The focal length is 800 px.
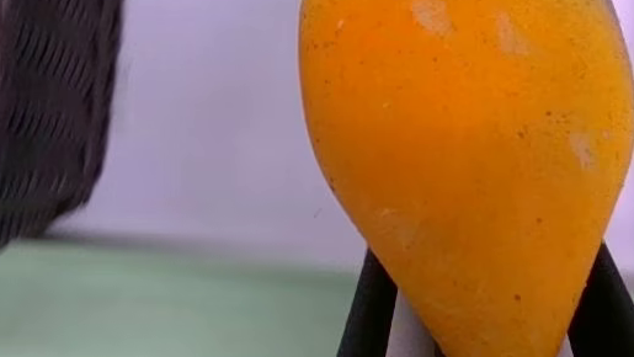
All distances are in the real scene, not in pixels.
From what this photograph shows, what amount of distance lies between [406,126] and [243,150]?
0.785 feet

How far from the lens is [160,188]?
1.016ft

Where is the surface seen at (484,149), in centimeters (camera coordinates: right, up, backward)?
(1.4, 0.2, -6.4)

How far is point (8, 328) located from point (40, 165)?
0.264 ft

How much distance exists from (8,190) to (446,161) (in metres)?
0.213

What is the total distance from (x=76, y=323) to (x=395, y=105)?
26.8 centimetres

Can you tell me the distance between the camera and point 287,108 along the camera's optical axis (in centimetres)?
29.9

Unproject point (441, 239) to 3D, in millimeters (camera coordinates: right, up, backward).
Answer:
(11, -5, -67)

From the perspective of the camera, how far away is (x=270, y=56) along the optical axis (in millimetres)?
307

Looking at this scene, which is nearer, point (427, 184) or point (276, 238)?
point (427, 184)

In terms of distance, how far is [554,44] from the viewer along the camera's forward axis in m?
0.064

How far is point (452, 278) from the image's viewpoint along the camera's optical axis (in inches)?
2.68

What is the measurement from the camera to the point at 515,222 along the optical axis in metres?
0.066

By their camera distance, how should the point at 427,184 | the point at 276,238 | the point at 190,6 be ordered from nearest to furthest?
1. the point at 427,184
2. the point at 276,238
3. the point at 190,6

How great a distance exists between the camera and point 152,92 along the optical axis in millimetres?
321

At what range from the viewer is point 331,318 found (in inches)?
10.84

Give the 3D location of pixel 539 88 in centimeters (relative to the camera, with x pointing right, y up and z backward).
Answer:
(1.8, 0.7, -6.3)

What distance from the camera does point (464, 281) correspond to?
0.223 ft

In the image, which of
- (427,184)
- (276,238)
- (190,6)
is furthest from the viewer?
(190,6)

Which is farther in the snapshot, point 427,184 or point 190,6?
point 190,6

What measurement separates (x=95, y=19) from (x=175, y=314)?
113 mm

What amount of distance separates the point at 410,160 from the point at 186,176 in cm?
24.8

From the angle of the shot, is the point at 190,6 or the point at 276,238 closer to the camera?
the point at 276,238
